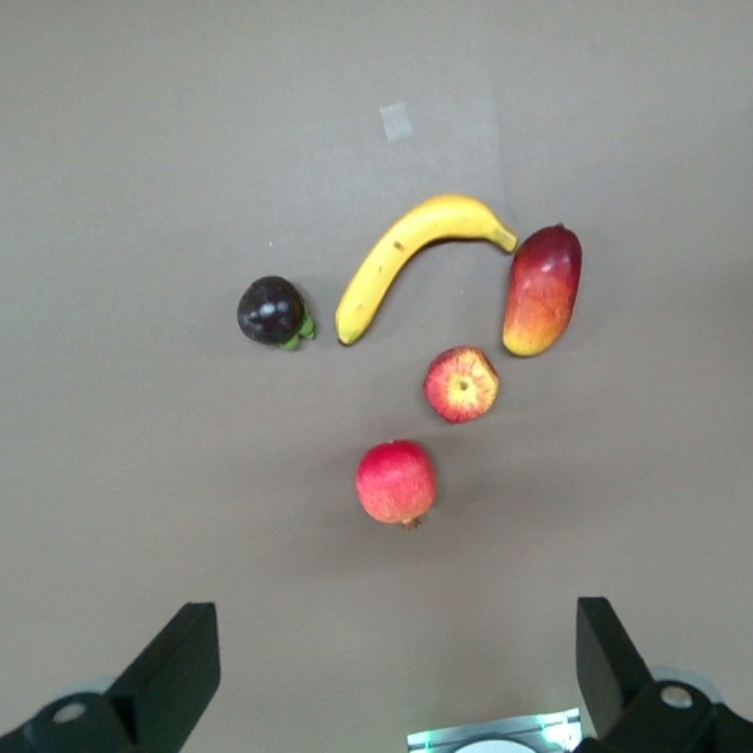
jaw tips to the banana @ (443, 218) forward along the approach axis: 397 mm
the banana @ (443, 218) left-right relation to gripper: Right
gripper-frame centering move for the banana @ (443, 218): Right by 13 mm, then up by 175 mm
